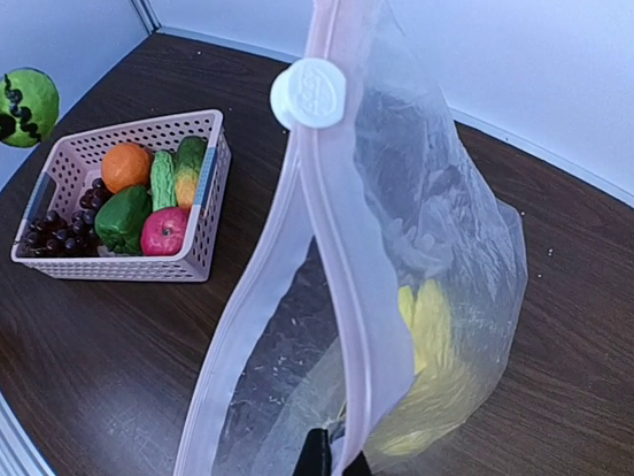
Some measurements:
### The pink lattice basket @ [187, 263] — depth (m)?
0.397 m

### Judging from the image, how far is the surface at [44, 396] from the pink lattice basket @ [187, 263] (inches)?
11.8 in

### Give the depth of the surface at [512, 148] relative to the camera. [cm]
47.6 cm

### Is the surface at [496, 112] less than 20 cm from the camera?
no

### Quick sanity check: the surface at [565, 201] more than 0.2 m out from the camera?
yes

